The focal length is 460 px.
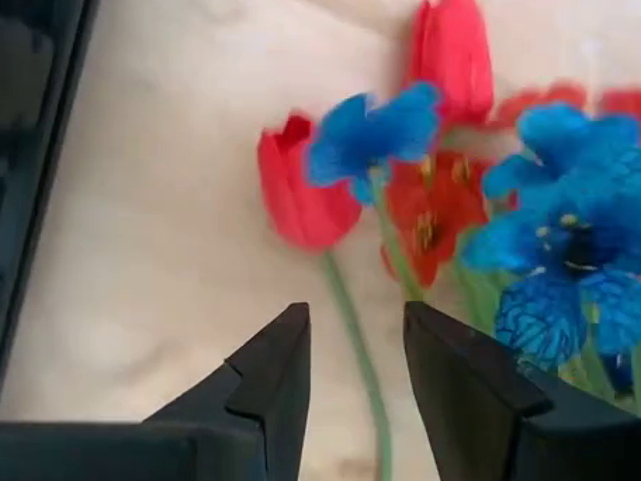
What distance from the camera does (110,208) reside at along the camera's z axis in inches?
6.99

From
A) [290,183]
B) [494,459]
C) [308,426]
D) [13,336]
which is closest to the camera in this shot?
[494,459]

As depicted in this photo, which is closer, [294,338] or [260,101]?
[294,338]

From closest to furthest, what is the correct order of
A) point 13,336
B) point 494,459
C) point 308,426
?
point 494,459 → point 13,336 → point 308,426

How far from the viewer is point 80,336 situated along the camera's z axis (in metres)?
0.187

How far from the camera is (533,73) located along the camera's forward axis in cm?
18.5

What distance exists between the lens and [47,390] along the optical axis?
19.1cm

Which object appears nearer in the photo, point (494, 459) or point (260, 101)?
point (494, 459)

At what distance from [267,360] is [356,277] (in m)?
0.127

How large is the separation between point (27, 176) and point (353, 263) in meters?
0.124

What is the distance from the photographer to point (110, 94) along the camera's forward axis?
168mm

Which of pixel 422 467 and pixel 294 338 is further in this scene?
pixel 422 467

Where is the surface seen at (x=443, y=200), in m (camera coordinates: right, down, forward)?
(0.043, -0.014, 0.160)

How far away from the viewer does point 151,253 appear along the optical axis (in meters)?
0.183

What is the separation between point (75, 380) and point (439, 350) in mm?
172

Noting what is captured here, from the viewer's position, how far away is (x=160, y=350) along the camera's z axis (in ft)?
0.634

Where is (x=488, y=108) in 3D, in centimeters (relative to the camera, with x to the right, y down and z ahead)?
(6.2, -4.8, 16.8)

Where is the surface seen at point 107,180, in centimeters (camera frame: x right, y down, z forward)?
(-8.3, -2.3, 17.5)

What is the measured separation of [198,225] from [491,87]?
12.3 centimetres

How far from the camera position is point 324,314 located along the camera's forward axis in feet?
0.650

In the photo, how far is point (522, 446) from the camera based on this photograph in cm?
5.7

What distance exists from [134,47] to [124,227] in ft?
0.223
